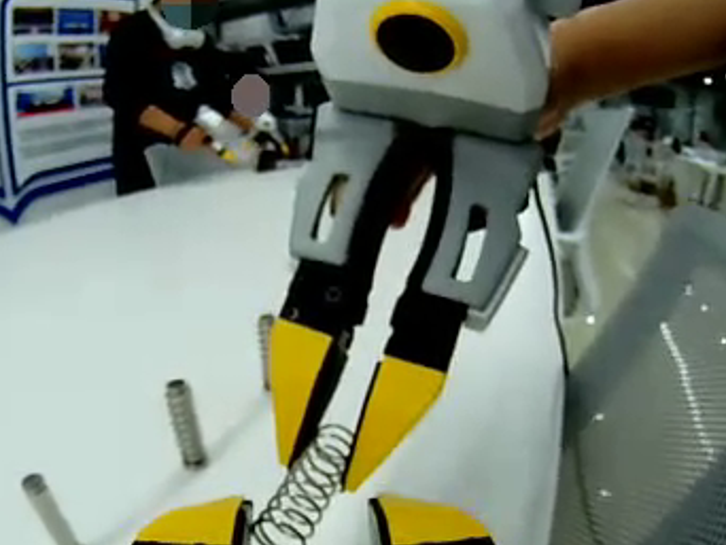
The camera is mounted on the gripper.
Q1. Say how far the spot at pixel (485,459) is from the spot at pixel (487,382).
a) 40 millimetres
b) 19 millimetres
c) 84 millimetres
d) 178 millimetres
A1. c) 84 millimetres

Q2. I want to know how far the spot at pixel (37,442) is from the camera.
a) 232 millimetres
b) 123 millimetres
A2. a) 232 millimetres

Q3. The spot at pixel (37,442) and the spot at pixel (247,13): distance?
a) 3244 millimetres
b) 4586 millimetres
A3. a) 3244 millimetres

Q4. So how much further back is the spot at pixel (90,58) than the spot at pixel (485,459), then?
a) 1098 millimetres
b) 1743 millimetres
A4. b) 1743 millimetres

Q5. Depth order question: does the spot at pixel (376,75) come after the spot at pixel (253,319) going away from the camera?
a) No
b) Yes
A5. a) No

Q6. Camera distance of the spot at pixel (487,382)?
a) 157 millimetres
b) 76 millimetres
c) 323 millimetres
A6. c) 323 millimetres

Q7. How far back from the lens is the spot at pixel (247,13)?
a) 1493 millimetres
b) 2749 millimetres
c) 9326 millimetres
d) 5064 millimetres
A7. b) 2749 millimetres

